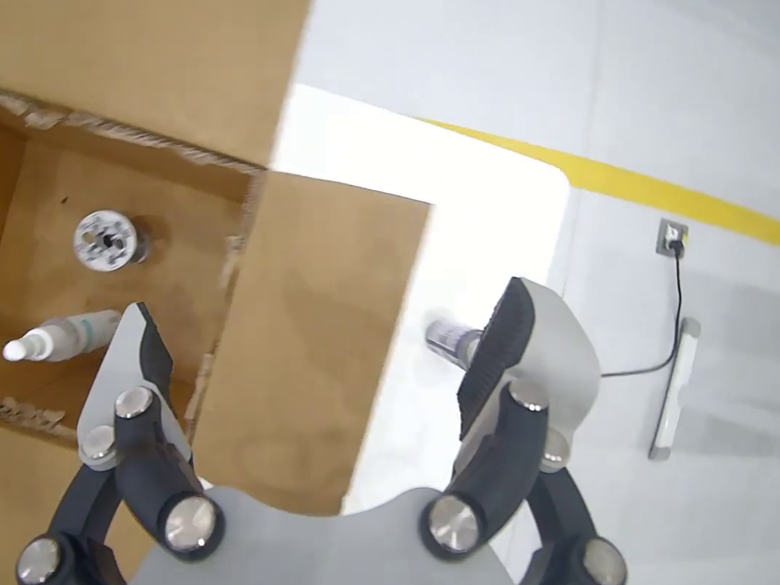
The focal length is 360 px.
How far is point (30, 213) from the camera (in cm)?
37.6
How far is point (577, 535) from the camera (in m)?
0.070
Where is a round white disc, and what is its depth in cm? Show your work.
Pixel: (104, 240)
Edge pixels: (75, 251), (137, 230)
Span in the image = √((137 − 75)² + (251 − 230)²) = 65 px
True span ≈ 6.2 cm
Depth = focal length × true span / span in the image = 360 × 6.2 / 65 = 34.3 cm
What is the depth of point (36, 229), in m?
0.376
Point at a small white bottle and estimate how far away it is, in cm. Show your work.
Pixel: (61, 341)
Edge pixels: (59, 317), (66, 360)
Span in the image = √((66 − 59)² + (360 − 317)²) = 44 px
True span ≈ 3.8 cm
Depth = focal length × true span / span in the image = 360 × 3.8 / 44 = 31.1 cm
